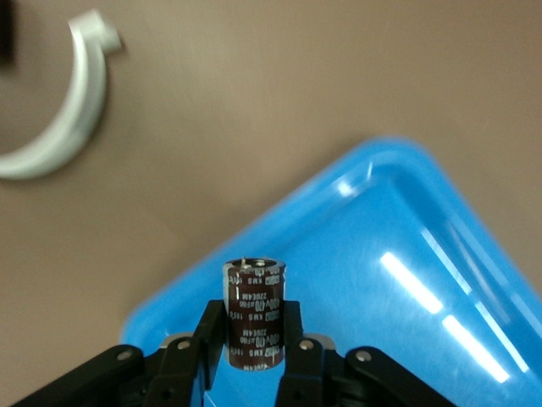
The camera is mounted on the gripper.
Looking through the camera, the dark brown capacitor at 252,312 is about 14.1 cm away.
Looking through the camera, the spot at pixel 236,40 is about 25.8 cm away.
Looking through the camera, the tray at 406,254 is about 24.3 cm away.
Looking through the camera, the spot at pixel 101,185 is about 26.9 cm away.
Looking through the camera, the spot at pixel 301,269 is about 25.1 cm away.
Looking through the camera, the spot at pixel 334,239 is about 24.8 cm away.
